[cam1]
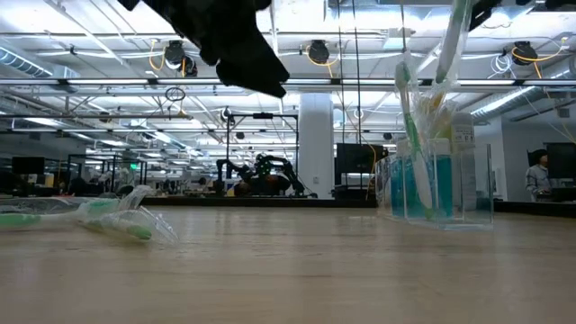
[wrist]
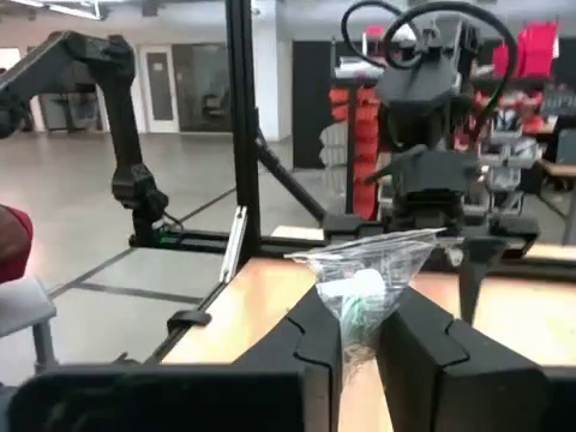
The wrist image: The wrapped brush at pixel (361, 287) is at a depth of 8.6 cm.
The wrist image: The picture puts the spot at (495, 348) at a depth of 5.9 cm.
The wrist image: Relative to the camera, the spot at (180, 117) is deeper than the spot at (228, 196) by 118.7 cm.
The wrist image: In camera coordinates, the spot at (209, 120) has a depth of 514.1 cm.
